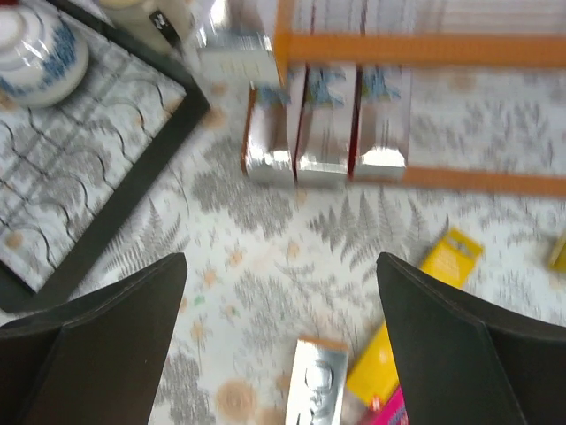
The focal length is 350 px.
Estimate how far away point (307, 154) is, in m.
0.31
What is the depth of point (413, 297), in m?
0.11
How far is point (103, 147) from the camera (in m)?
0.39
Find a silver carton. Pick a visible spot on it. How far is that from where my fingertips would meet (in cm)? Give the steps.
Where the fingertips would meet: at (280, 261), depth: about 14.9 cm
Silver carton: at (316, 385), depth: about 30.1 cm
Ahead = object depth - fingertip depth = 30.1 - 14.9 = 15.2 cm
Right of the fingertips: about 3.0 cm
Down from the fingertips: about 12.8 cm
Distance = sqrt(ahead^2 + right^2 + down^2) = sqrt(15.2^2 + 3.0^2 + 12.8^2) = 20.1 cm
